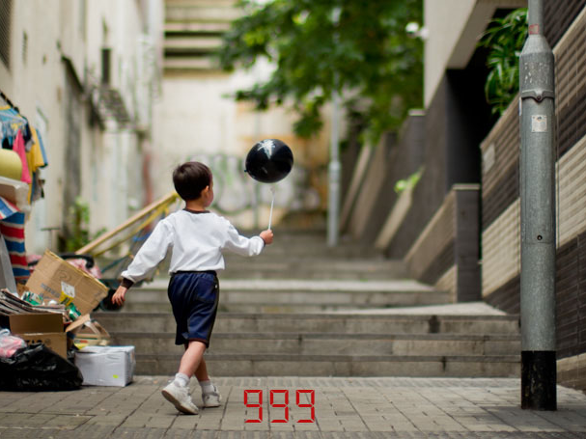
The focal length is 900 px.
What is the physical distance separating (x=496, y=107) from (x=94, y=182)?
939 cm

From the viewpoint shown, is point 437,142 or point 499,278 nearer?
point 499,278

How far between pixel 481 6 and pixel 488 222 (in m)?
2.63

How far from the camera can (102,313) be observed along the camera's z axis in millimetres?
9254

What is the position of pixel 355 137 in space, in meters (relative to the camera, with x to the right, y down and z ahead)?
(1.75, -2.28, 25.04)

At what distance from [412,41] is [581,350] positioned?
41.9 feet

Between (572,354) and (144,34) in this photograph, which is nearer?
(572,354)

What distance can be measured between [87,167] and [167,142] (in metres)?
14.9

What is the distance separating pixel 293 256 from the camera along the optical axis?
17.3 m

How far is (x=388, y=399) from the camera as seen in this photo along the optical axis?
6.60 meters

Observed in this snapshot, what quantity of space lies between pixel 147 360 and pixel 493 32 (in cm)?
532

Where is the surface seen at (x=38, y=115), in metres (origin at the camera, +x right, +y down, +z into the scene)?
(-3.32, -1.36, 11.74)

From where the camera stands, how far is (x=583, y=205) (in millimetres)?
7186

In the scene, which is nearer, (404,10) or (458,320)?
(458,320)

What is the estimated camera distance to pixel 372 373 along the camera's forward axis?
817cm

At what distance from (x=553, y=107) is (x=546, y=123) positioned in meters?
0.15

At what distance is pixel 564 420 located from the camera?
5631 millimetres

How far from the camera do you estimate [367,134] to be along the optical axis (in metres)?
21.9

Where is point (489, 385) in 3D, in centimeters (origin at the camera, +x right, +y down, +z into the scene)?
(165, 139, 755)

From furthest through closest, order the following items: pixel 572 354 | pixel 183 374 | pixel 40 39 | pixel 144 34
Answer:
pixel 144 34, pixel 40 39, pixel 572 354, pixel 183 374

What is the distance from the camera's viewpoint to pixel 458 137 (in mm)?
12861

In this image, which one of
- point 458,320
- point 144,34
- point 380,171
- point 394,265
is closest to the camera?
point 458,320

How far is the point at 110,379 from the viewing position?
7149 millimetres
